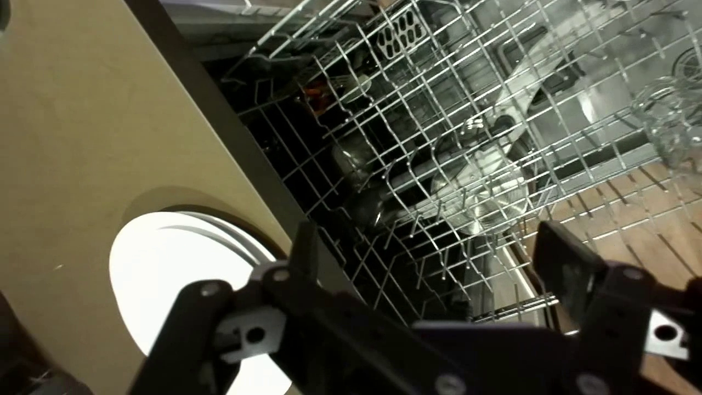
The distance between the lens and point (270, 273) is 12 centimetres.
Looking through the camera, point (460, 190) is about 63 centimetres away.
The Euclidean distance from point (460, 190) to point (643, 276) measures 52 centimetres.
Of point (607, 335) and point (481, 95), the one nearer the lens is point (607, 335).
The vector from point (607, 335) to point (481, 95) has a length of 54 centimetres.
